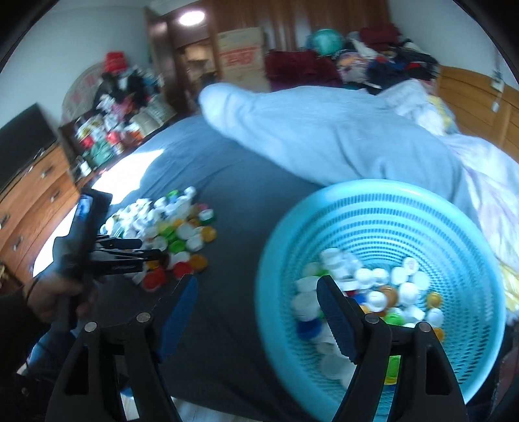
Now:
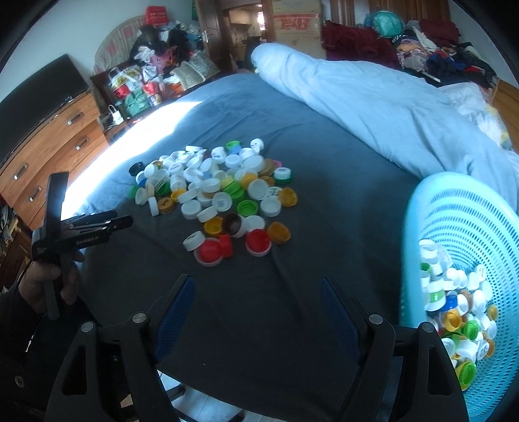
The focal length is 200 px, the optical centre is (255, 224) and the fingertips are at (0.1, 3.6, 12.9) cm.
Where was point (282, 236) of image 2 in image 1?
[200, 265]
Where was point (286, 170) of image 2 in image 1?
[209, 211]
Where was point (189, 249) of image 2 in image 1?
[138, 282]
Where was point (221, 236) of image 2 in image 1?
[157, 270]
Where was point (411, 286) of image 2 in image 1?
[262, 292]
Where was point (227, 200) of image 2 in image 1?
[165, 242]
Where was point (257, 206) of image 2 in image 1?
[184, 244]
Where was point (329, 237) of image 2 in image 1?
[239, 260]
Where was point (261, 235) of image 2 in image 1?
[185, 266]
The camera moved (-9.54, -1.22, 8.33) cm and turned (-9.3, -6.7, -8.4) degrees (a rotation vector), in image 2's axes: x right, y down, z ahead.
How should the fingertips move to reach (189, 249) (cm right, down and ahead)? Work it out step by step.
In image 1: (138, 282)
Lens distortion: too large to triangulate
Depth by eye ≈ 25.1 cm
Right of the camera ≈ -8.6 cm
Down from the camera ≈ 3.3 cm
Offset = (right, down, depth) - fingertips = (-8.6, 3.3, 25.1) - (0.1, 3.6, 12.9) = (-8.7, -0.3, 12.2) cm
Between the fingers? no
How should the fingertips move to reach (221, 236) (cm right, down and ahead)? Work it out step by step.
In image 1: (157, 270)
Lens distortion: too large to triangulate
Depth by eye ≈ 25.5 cm
Right of the camera = (x - centre x) · depth / focal length = (221 - 255) · 25.5 / 200 = -4.3 cm
Down from the camera = (y - centre y) · depth / focal length = (236 - 224) · 25.5 / 200 = 1.5 cm
Offset = (right, down, depth) - fingertips = (-4.3, 1.5, 25.5) - (0.1, 3.6, 12.9) = (-4.4, -2.1, 12.6) cm
Between the fingers? no
